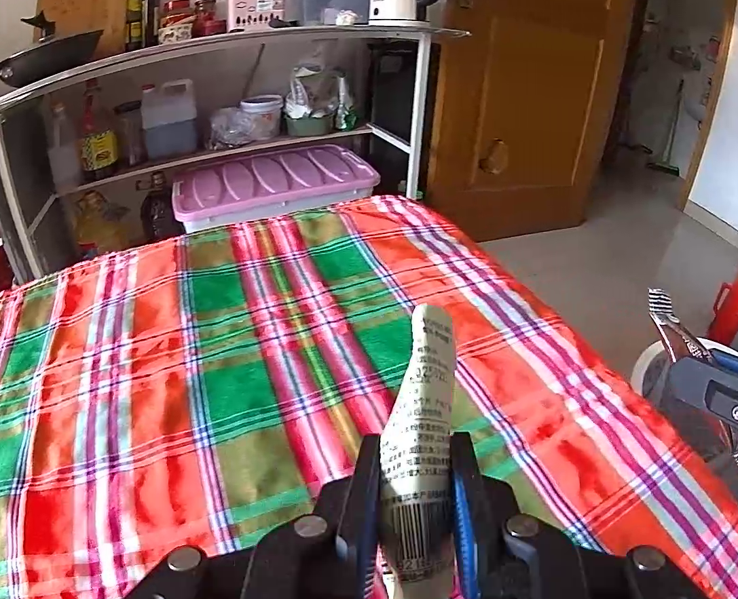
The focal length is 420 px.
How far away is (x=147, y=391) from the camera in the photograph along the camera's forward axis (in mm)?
239

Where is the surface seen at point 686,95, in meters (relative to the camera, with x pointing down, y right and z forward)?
(-1.868, 2.634, 2.503)

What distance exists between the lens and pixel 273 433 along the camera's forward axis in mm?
220

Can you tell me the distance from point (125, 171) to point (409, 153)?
788 millimetres

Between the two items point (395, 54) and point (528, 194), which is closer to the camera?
point (395, 54)

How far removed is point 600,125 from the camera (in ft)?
4.384

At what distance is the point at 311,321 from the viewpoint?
297mm

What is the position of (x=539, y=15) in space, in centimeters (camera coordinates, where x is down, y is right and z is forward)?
(-88.8, 48.5, 98.7)

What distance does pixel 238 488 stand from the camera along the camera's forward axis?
191 millimetres

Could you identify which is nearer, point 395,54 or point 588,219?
point 395,54

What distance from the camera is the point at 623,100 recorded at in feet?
7.683

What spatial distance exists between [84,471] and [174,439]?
6.4cm

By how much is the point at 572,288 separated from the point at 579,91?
71.8 centimetres

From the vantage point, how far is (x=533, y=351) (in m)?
0.271

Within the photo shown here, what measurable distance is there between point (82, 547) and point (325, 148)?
1.273 meters

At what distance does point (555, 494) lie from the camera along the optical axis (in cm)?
18.5

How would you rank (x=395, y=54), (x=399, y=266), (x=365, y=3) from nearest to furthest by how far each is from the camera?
(x=399, y=266) < (x=365, y=3) < (x=395, y=54)

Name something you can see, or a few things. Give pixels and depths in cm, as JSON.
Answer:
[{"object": "plaid-covered table", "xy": [148, 387], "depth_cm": 24.1}, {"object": "wooden door", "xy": [527, 47], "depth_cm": 104.9}, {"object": "purple-lidded box", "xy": [278, 186], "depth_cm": 101.7}, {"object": "pale printed paper wrapper", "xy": [424, 406], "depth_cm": 10.1}]
